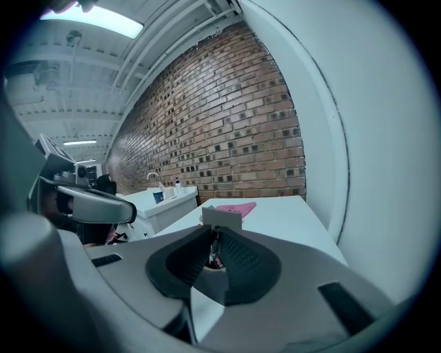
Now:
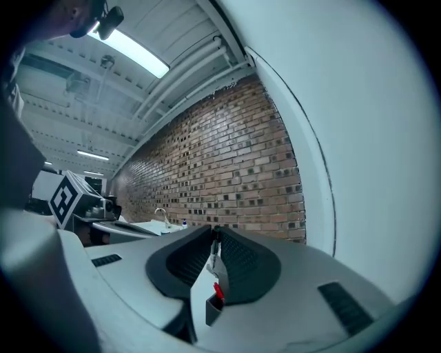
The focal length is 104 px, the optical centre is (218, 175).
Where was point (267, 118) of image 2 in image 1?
[258, 61]
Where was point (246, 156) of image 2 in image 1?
[236, 100]
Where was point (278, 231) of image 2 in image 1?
[276, 179]
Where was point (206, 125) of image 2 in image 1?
[190, 76]
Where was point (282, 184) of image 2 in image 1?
[278, 127]
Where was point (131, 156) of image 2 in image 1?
[118, 132]
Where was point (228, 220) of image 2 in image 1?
[222, 173]
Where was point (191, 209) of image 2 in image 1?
[184, 168]
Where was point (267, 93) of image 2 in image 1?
[256, 37]
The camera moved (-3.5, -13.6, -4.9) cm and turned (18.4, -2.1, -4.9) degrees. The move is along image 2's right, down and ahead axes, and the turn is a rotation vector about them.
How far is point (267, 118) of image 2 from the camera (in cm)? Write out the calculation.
Same point in image 1: (258, 61)
Lens distortion: too large to triangulate
Depth by eye ~ 78.6 cm
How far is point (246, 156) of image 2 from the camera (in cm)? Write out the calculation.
Same point in image 1: (236, 100)
Lens distortion: too large to triangulate
Depth by eye ~ 83.3 cm
